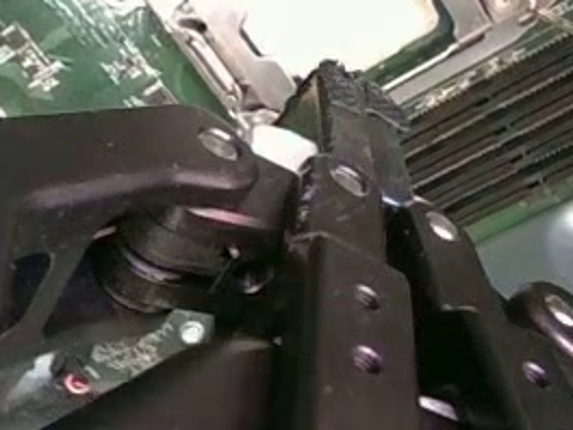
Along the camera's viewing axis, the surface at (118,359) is 0.29 m out.
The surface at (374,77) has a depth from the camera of 0.22 m.
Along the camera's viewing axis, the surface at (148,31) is 0.22 m out.
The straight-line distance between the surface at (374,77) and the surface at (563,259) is 0.07 m.
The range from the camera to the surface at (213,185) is 0.11 m.
